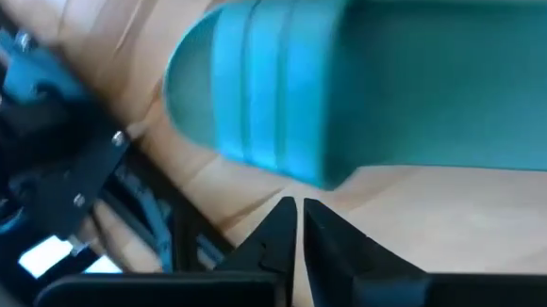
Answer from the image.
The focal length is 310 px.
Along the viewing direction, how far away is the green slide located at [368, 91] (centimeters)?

16.6

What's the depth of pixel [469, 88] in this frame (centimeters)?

14.9

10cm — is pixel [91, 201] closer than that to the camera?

no

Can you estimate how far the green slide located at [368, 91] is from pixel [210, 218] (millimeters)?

192

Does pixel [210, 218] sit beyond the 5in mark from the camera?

yes

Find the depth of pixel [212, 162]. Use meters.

0.263

